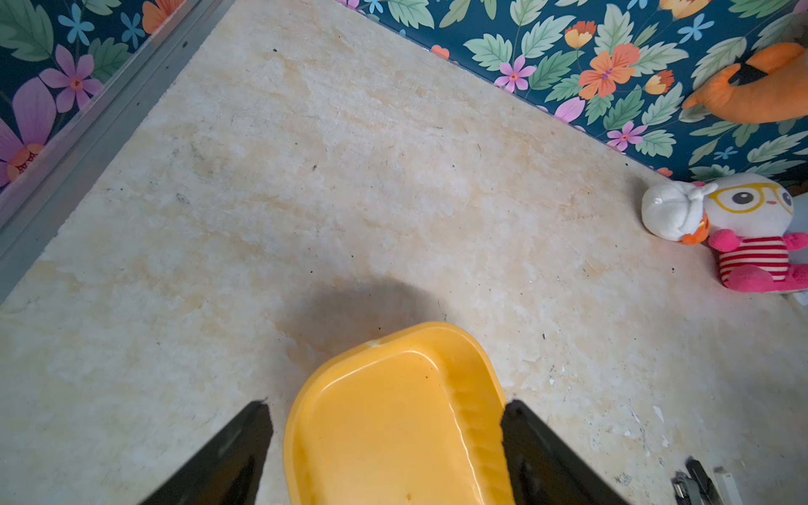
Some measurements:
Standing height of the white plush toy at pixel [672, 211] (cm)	7.1
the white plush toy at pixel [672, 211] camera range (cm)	41.7
